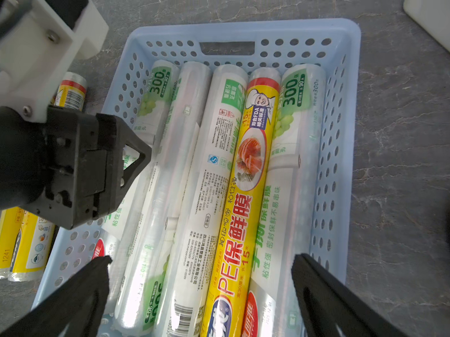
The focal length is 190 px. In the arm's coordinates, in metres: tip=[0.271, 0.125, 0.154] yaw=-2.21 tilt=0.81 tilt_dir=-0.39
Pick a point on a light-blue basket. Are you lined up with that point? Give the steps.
Light-blue basket: pixel (322, 41)
Going straight down, the gripper lands at: (226, 250)
Error right in the image ≈ 0.110 m
Error up in the image ≈ 0.192 m
Image right, in the arm's axes = (cos(yaw), sin(yaw)) = (cos(-2.21), sin(-2.21)) = (-0.597, -0.803)
Image up, in the arm's axes = (-sin(yaw), cos(yaw)) = (0.803, -0.597)
Move = error right · image right + error up · image up = 0.110 · (-0.597, -0.803) + 0.192 · (0.803, -0.597) = (0.089, -0.203) m
New position = tip + move = (0.271, 0.125) + (0.089, -0.203) = (0.360, -0.078) m
Length of the move = √(0.089² + (-0.203)²) = 0.222 m
Lined up (within 0.02 m)? 0.222 ≥ 0.02, so no
